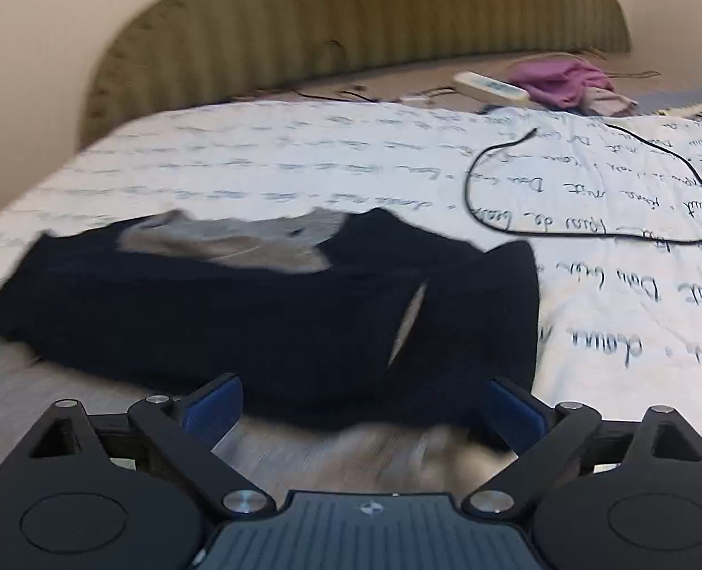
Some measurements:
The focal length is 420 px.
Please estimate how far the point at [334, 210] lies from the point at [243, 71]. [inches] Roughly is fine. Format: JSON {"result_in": 30}
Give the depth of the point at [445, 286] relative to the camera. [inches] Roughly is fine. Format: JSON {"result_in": 10}
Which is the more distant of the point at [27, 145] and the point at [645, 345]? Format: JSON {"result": "point at [27, 145]"}
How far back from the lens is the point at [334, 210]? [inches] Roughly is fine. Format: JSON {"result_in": 14}
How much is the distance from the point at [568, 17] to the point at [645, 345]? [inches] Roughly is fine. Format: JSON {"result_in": 62}
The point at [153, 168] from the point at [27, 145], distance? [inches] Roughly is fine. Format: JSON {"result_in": 25}
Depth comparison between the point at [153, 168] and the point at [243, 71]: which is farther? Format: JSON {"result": "point at [243, 71]"}
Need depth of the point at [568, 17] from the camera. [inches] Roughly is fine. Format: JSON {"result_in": 47}
